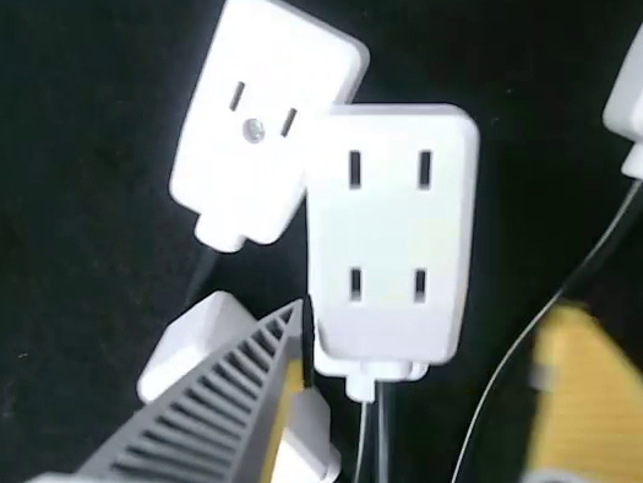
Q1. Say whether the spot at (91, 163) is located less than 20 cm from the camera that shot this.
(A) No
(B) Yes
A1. B

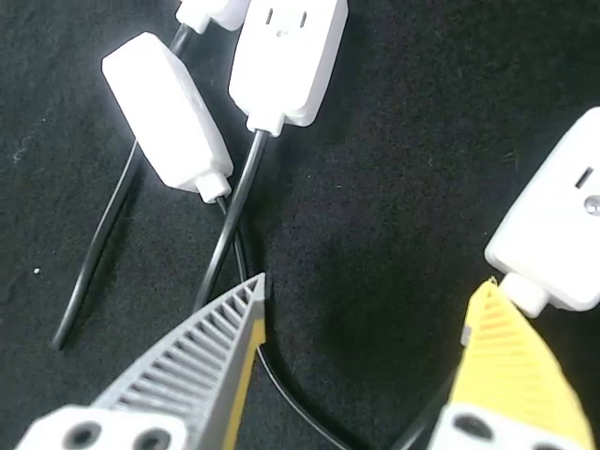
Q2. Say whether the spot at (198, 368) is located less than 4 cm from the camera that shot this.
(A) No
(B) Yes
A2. A

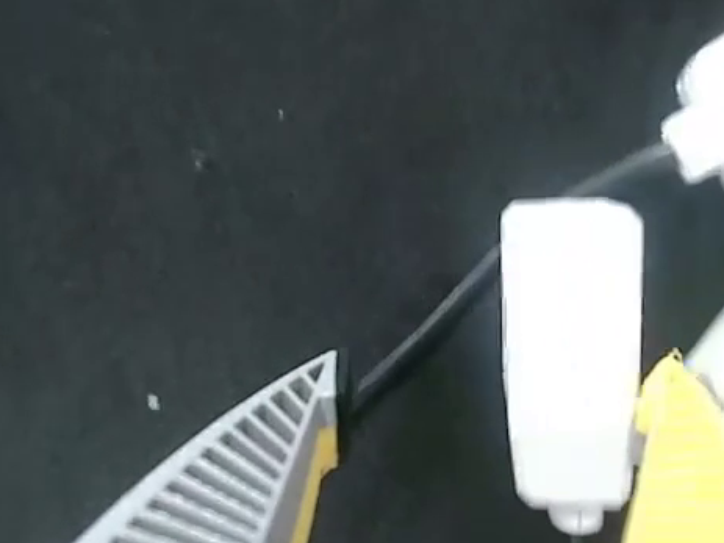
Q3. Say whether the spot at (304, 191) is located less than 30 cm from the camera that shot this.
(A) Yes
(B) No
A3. A

